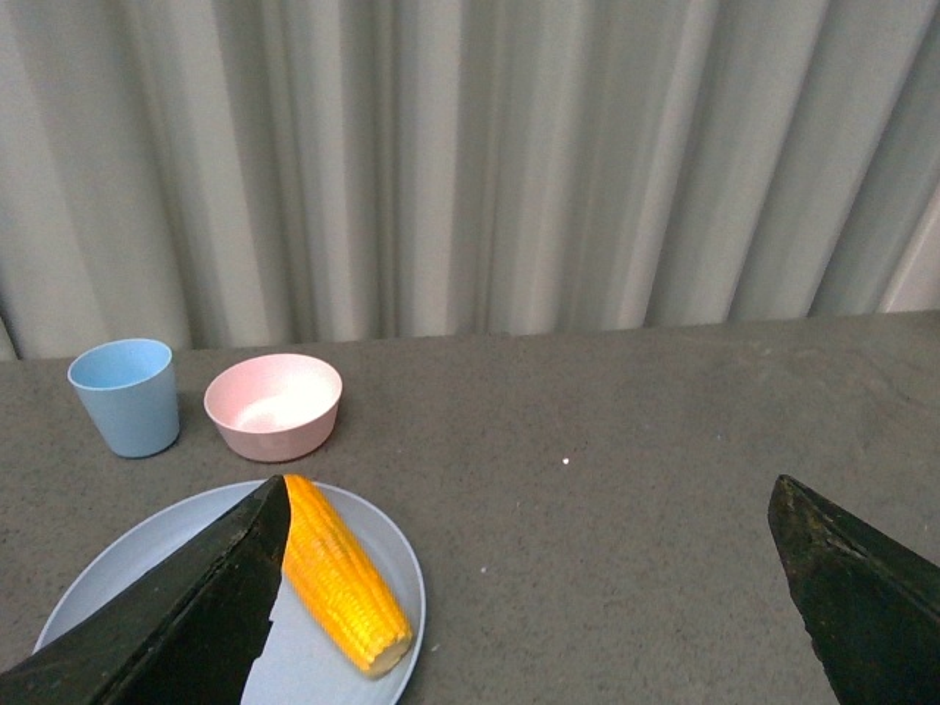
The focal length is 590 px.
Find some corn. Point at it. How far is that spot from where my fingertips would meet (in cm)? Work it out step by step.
Where the fingertips would meet: at (516, 491), depth ≈ 10.0 cm
Corn: at (328, 566), depth ≈ 36.3 cm
Forward = object depth - fingertip depth = 36.3 - 10.0 = 26.3 cm
Right of the fingertips ≈ -9.7 cm
Down from the fingertips ≈ 10.6 cm
Total distance = sqrt(forward^2 + right^2 + down^2) = sqrt(26.3^2 + (-9.7)^2 + 10.6^2) = 30.0 cm
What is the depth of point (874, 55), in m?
0.63
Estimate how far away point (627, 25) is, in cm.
59.4
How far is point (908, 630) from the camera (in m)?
0.07
